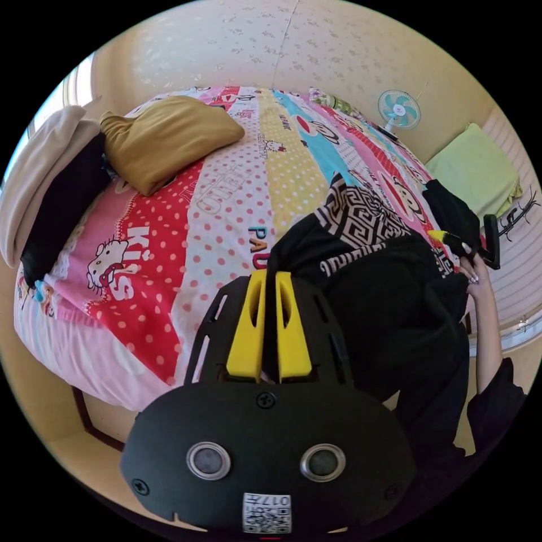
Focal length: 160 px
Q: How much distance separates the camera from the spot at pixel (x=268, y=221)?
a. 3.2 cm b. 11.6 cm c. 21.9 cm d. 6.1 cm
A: c.
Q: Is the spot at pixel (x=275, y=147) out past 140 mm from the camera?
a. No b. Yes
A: b.
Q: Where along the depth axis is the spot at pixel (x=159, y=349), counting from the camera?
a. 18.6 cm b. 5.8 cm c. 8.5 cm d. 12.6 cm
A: d.
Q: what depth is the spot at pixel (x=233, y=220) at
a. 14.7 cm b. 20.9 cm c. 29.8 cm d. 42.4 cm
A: b.
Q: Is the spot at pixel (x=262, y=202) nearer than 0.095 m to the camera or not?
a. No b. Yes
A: a.
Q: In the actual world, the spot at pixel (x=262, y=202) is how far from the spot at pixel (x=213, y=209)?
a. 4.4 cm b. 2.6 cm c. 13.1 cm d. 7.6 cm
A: d.
